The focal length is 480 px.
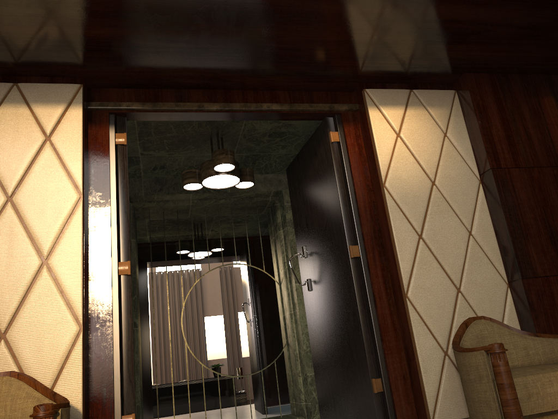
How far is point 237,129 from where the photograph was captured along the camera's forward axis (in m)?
3.35

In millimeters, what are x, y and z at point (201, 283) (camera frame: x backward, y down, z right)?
(-4092, 630, -653)

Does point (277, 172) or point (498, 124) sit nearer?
point (498, 124)

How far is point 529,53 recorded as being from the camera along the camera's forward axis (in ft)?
8.93

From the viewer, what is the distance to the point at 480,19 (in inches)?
93.6

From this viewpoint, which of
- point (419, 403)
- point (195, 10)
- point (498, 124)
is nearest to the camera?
point (195, 10)

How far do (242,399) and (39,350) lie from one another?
2.24 meters

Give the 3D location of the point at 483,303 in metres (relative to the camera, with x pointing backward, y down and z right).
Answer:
(-2.46, 0.48, 1.04)

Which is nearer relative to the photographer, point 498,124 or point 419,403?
point 419,403

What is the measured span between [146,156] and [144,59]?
4.32ft

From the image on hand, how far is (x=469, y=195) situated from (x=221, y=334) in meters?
2.31

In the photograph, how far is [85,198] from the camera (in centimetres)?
226

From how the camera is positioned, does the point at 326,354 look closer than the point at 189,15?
No

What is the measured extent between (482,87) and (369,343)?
1.61 m

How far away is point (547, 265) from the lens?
251 cm

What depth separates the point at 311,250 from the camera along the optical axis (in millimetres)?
3084

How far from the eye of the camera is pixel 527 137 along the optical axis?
9.08ft

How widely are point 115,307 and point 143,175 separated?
187 cm

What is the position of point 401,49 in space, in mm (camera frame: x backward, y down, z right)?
(-2534, -836, 641)

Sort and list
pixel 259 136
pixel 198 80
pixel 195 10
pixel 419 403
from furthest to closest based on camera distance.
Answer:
pixel 259 136, pixel 198 80, pixel 419 403, pixel 195 10

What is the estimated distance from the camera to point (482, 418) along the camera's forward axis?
1896mm

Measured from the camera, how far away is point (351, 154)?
273 cm

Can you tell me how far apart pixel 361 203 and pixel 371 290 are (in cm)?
48
